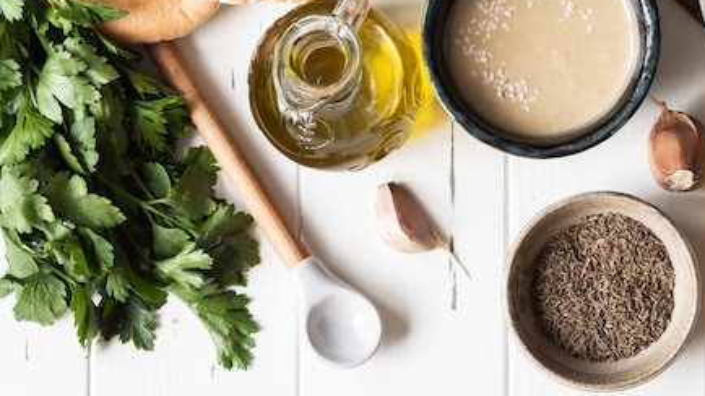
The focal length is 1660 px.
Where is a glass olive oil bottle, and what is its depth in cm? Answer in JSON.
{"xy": [335, 81], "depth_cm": 62.1}
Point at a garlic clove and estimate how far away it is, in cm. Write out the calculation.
Position in the image: (679, 150)
Edge pixels: (661, 101), (689, 190)
Apparent size = sqrt((689 - 661)^2 + (190 - 101)^2) = 93 px
True size ≈ 3.7 cm
Depth = focal length * true size / apparent size = 1660 * 3.7 / 93 = 66.0 cm
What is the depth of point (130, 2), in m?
0.659
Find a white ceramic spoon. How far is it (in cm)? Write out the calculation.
Position in the image: (317, 286)
Edge pixels: (158, 43), (363, 361)
Apparent size = sqrt((363 - 158)^2 + (361 - 43)^2) = 378 px
True size ≈ 15.5 cm
Depth = focal length * true size / apparent size = 1660 * 15.5 / 378 = 68.1 cm
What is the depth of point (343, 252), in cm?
68.7
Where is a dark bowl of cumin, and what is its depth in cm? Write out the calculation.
Position in the image: (601, 291)
Edge pixels: (572, 197), (631, 387)
Apparent size = sqrt((631 - 572)^2 + (387 - 197)^2) = 199 px
True size ≈ 8.0 cm
Depth = focal length * true size / apparent size = 1660 * 8.0 / 199 = 66.7 cm
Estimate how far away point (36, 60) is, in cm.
65.5
